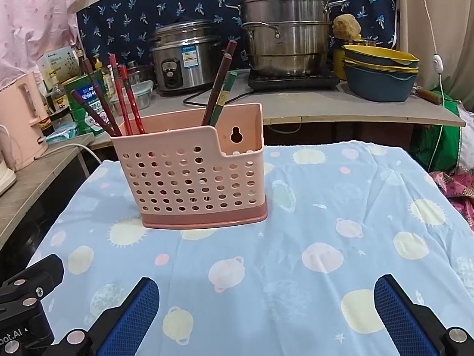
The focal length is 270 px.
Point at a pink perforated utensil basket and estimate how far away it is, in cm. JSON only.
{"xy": [190, 175], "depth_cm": 30.8}
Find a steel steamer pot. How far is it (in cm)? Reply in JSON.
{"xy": [285, 11], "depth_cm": 60.6}
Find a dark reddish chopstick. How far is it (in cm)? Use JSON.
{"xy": [130, 97], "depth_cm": 30.2}
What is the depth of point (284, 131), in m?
0.676
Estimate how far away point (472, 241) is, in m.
0.299
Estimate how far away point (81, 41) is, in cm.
87.4
